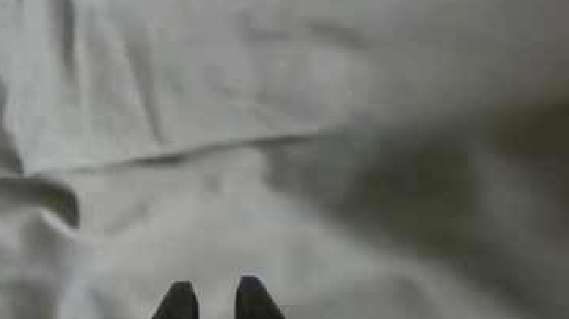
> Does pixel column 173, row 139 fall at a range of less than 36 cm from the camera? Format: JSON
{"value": true}
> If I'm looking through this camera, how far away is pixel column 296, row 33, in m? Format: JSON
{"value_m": 0.156}
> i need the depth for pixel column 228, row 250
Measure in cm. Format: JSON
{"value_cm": 15.3}
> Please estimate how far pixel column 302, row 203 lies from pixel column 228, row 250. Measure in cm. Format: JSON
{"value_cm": 2.7}
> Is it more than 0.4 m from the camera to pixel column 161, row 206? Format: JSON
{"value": false}
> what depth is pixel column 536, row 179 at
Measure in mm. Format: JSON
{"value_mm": 142}
